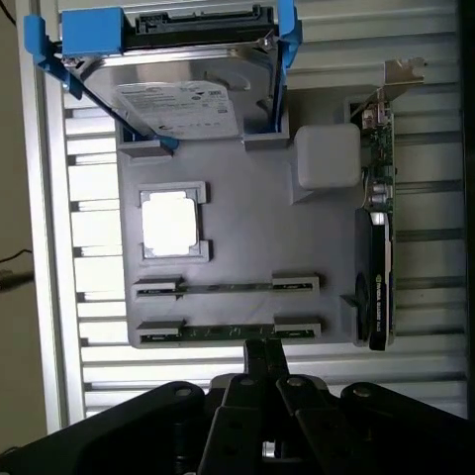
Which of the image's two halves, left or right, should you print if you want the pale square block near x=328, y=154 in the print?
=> right
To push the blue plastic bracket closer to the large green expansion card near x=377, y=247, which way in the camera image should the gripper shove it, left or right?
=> right
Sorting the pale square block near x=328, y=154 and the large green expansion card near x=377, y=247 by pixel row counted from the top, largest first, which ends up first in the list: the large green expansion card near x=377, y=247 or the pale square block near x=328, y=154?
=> the large green expansion card
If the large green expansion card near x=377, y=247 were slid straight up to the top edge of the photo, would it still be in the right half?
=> yes
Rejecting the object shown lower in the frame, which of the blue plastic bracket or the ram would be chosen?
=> the blue plastic bracket
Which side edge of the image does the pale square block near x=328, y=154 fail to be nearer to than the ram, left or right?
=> left
